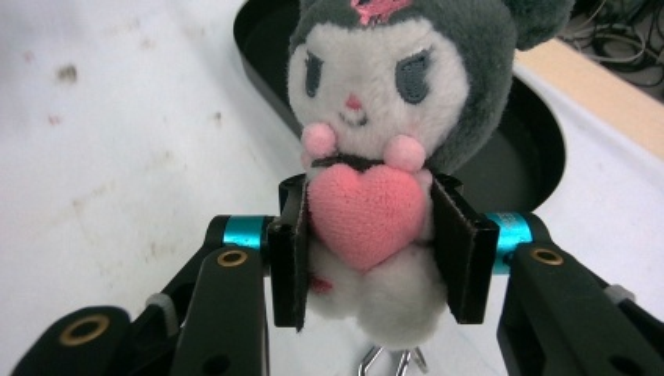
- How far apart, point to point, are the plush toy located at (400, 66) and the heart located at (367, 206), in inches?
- Around 1.4 inches, point to point.
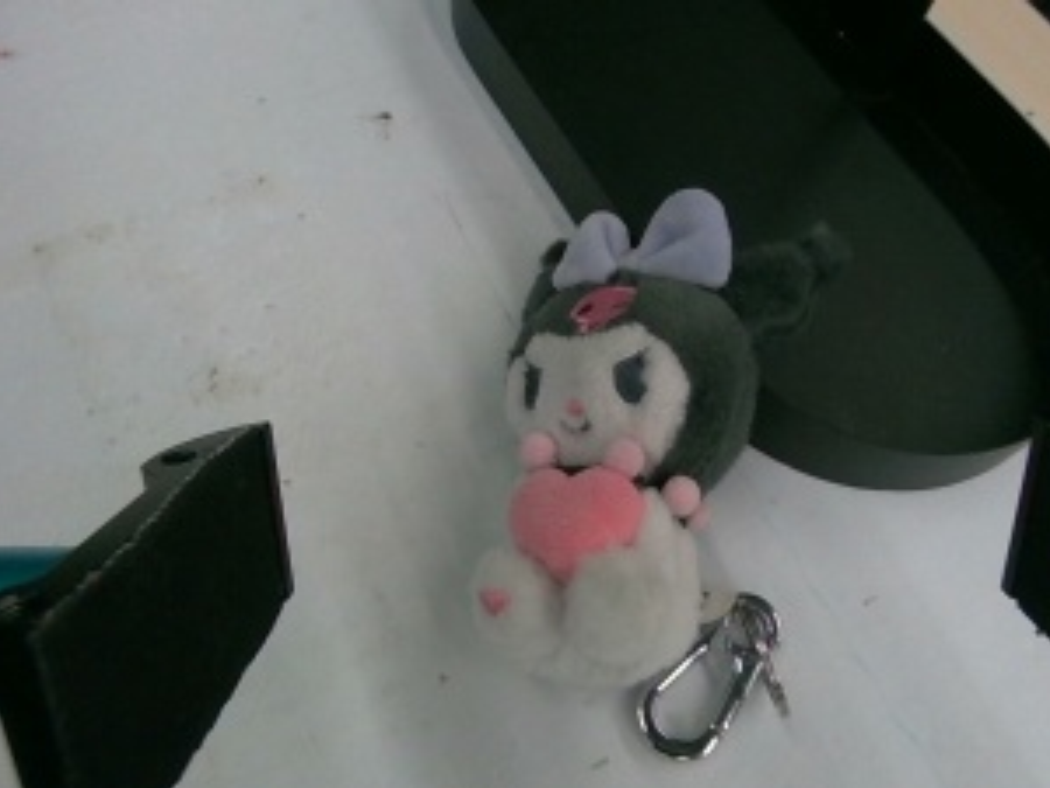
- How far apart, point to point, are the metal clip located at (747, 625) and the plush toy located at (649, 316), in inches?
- Around 3.5 inches, point to point.
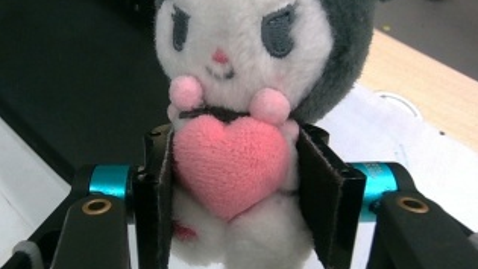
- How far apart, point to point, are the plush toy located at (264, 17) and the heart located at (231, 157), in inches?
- Around 1.4 inches, point to point.
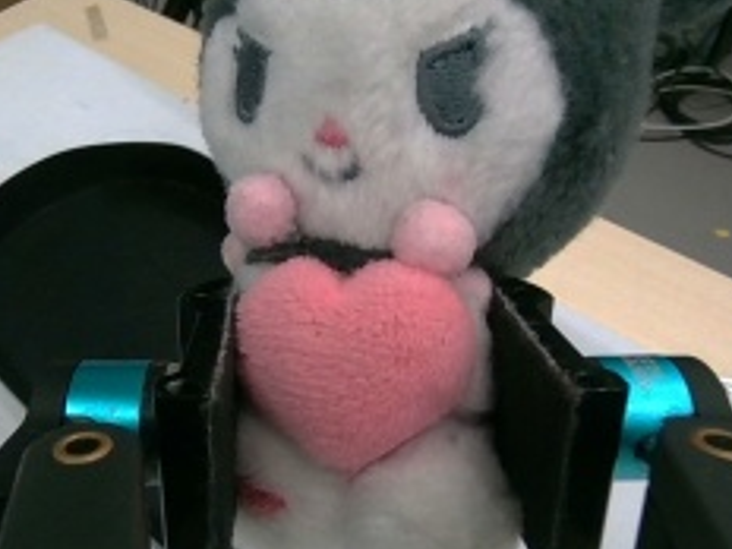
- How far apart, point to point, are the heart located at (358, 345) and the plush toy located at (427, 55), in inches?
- Around 1.4 inches, point to point.
